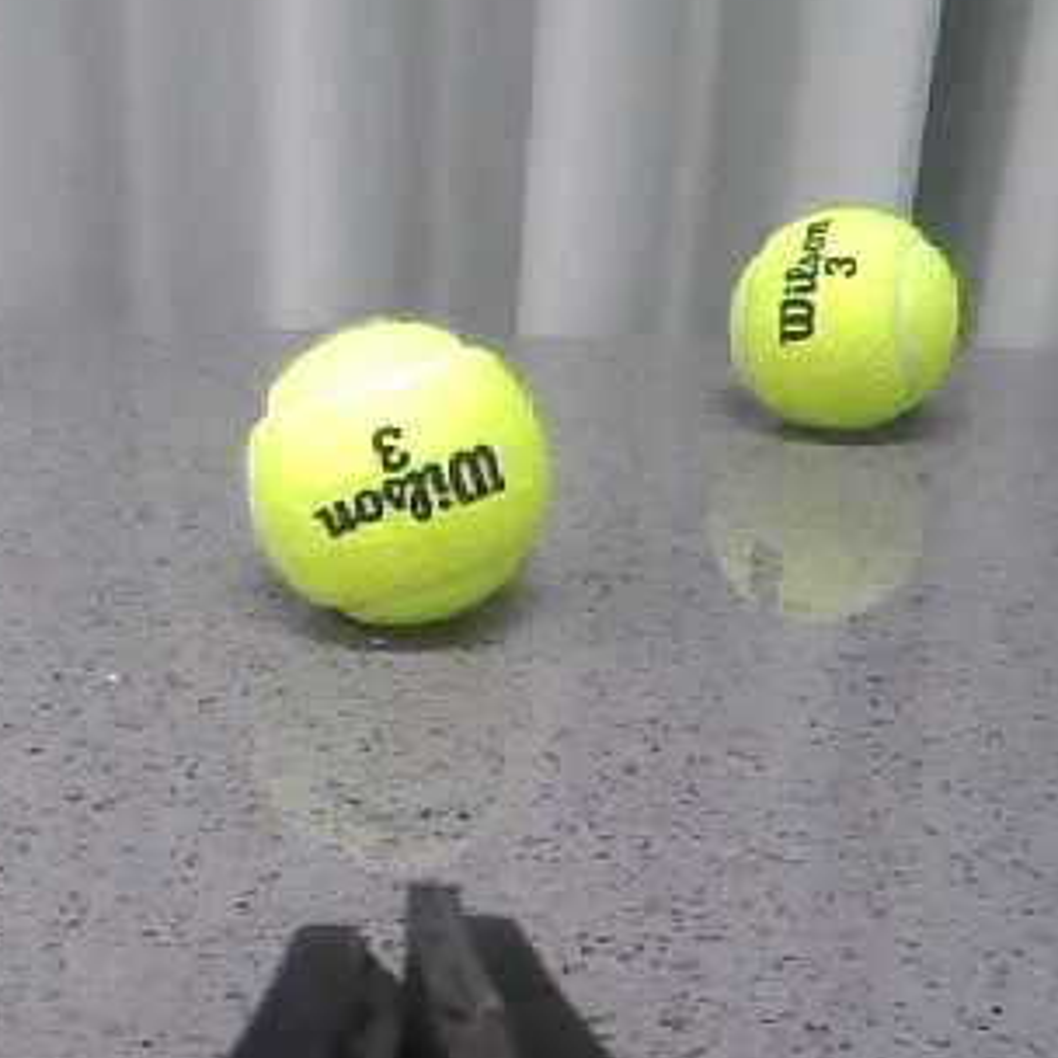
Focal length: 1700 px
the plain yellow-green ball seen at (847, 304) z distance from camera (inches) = 20
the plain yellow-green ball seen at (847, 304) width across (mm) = 66
